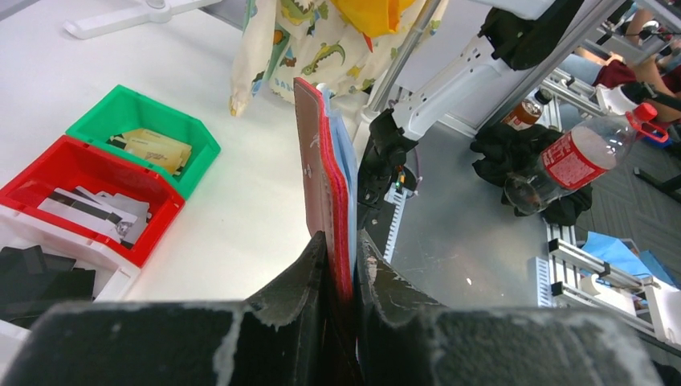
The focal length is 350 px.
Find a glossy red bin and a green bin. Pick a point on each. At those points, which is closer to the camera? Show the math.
Glossy red bin: at (74, 165), depth ~ 51.0 cm
Green bin: at (126, 112), depth ~ 57.2 cm
Depths: 51.0 < 57.2
Closer: glossy red bin
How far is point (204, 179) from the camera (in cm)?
60.4
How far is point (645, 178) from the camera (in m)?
3.036
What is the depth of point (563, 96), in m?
1.245
